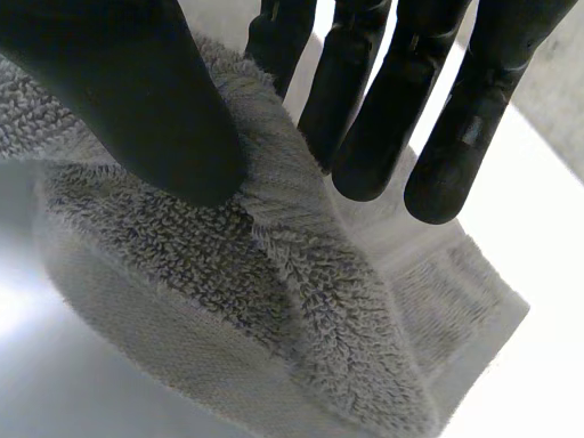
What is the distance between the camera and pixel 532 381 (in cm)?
34.0

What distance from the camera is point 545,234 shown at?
43.0 centimetres

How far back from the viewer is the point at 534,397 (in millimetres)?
335

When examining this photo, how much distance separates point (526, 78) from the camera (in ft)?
1.767

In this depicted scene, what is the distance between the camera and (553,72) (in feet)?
1.699

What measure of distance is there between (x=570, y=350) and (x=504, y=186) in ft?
0.512

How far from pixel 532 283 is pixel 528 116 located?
0.854ft

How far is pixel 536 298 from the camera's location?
0.380 m

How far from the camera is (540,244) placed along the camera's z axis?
1.366 feet

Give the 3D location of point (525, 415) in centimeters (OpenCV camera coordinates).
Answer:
(17.0, 14.3, 32.5)

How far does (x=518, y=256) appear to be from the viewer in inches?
15.56

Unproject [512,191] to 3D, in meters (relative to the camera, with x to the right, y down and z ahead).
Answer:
(0.215, -0.027, 0.434)

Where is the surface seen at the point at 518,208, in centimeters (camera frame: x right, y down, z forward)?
(21.7, -1.0, 42.7)

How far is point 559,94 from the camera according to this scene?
521 mm
